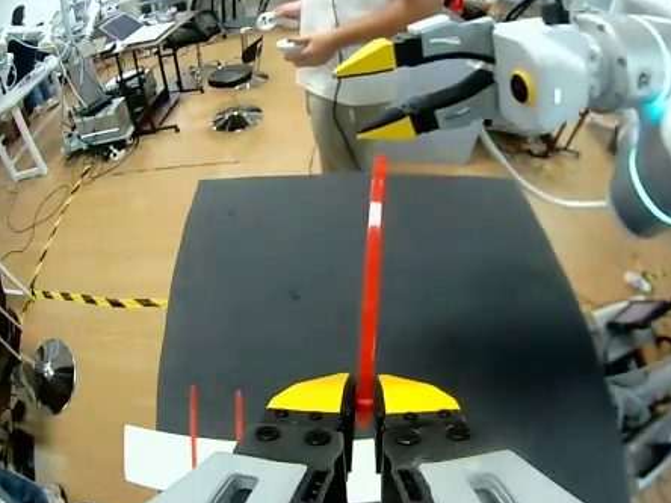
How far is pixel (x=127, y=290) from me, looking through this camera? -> 128.4 cm.
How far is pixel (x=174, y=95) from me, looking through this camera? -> 229.5 cm.
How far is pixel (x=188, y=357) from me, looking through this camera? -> 39.2 cm.
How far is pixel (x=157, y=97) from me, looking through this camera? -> 215.4 cm.
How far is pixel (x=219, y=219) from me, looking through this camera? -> 53.5 cm.
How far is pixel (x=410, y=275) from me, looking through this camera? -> 48.4 cm.
